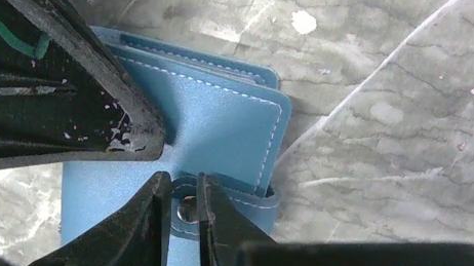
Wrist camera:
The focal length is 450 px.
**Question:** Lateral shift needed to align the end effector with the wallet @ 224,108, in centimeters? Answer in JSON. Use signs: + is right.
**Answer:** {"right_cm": 1.3}

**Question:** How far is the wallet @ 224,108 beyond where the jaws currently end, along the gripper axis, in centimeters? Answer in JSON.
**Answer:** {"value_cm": 1.4}

